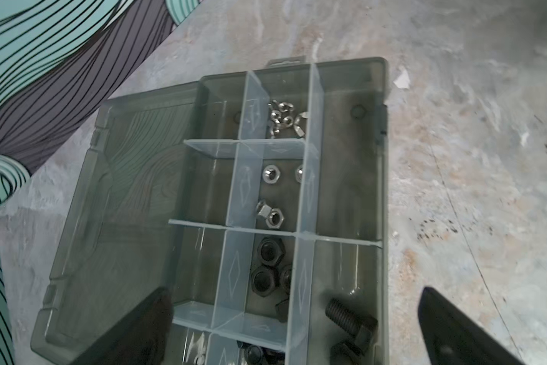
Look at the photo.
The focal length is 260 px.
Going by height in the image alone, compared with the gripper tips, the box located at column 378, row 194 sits higher.
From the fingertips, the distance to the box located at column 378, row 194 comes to 0.16 m.
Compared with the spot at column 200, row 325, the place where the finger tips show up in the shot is higher.
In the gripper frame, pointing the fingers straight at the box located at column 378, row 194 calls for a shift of 0.08 m right and 0.06 m down.
